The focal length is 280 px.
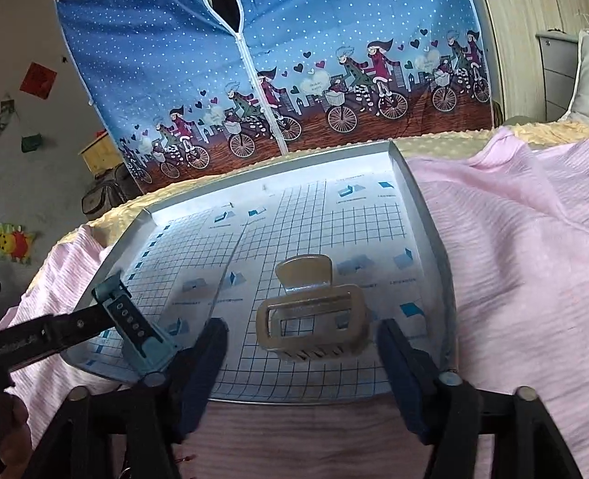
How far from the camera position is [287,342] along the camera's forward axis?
0.15 metres

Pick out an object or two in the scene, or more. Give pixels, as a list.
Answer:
- pink sheet [559, 274]

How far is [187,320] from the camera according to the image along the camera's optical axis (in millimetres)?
220

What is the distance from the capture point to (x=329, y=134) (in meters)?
0.89

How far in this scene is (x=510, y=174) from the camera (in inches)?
6.75

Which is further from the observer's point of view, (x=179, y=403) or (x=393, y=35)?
(x=393, y=35)

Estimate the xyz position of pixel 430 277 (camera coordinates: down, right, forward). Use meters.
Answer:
(0.024, 0.086, 0.162)

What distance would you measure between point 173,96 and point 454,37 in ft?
3.23

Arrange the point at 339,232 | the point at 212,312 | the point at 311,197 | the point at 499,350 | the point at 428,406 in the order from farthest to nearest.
the point at 311,197 > the point at 339,232 > the point at 212,312 > the point at 499,350 > the point at 428,406

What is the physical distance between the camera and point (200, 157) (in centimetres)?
103.1

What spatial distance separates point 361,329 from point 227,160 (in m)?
0.99

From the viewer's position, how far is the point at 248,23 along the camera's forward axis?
0.70 metres

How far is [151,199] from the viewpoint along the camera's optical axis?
498 millimetres

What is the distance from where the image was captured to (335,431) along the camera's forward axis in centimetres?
12.0

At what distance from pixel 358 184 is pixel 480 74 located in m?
0.85

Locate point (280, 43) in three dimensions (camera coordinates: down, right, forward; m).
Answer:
(-0.604, -0.047, 0.717)

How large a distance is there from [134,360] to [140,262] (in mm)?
177

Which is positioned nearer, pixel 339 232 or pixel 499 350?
pixel 499 350
